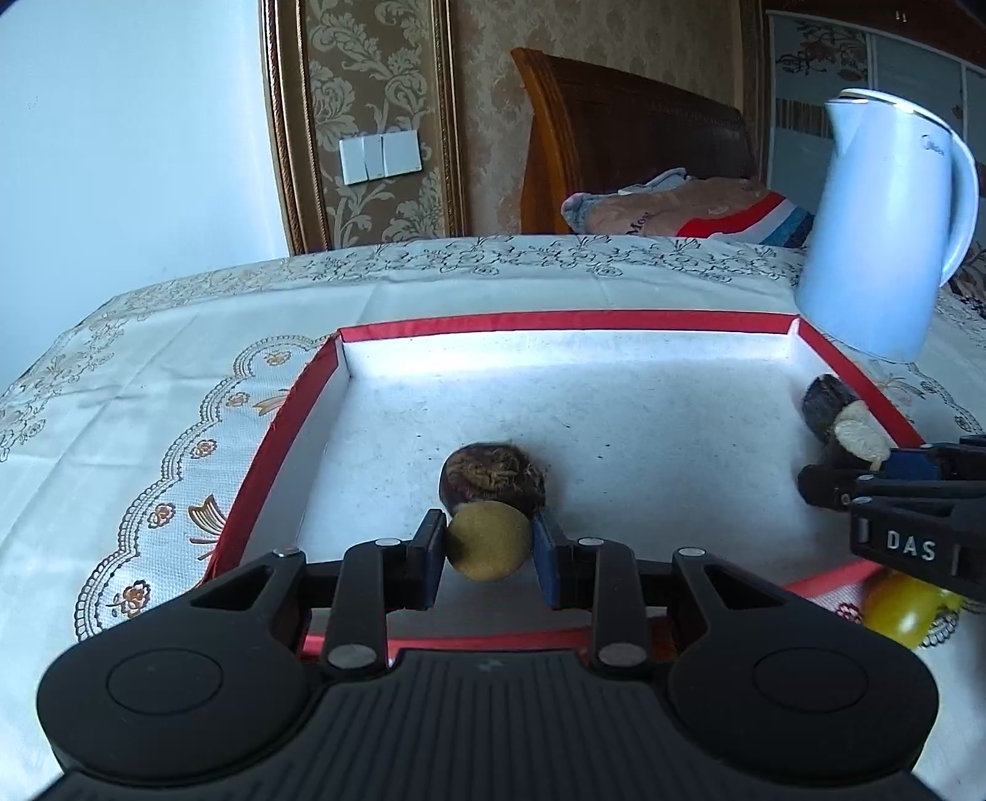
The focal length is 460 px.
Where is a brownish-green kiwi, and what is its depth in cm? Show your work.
Location: (488, 541)
Opposite edges: (488, 501), (488, 582)
Span in pixels = 582 − 501 = 81 px
Physical span ≈ 2.6 cm
Distance = focal length × physical span / span in pixels = 460 × 2.6 / 81 = 14.8 cm
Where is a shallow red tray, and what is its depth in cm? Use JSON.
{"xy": [281, 431], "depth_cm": 19.7}
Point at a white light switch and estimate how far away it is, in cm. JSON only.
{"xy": [376, 158], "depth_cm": 77.1}
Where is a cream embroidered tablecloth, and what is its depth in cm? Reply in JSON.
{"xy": [185, 382], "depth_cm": 29.6}
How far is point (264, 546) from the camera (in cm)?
16.1
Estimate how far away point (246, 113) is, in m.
0.59
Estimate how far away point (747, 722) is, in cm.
4.1
